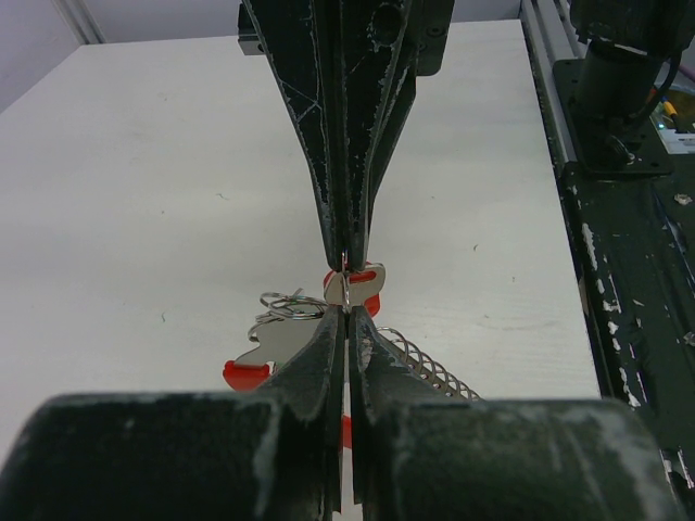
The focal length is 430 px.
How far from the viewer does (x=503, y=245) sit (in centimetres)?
33.3

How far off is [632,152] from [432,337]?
0.25 meters

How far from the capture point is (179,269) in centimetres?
35.5

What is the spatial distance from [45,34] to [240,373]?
2.527 feet

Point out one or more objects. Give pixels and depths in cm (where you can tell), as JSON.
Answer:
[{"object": "ring", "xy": [345, 287]}, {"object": "red-headed silver key", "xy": [272, 350], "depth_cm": 16.2}]

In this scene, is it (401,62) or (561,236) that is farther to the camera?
(561,236)

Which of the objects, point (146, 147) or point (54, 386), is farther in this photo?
point (146, 147)

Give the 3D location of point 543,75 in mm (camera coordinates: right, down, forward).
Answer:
(214, -208, 474)

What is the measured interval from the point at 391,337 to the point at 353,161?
18.6 cm

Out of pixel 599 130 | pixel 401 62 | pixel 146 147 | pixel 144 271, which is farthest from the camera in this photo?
pixel 146 147

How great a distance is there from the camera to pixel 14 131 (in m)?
0.54

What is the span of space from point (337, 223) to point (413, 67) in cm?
6.5

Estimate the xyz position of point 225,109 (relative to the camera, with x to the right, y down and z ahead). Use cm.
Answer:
(-15.8, -18.4, 51.6)

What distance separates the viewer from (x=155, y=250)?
37.3cm

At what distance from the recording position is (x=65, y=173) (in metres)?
0.47

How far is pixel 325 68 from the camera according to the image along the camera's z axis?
113mm

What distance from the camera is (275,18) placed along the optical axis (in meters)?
0.11

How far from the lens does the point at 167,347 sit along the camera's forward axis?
307mm
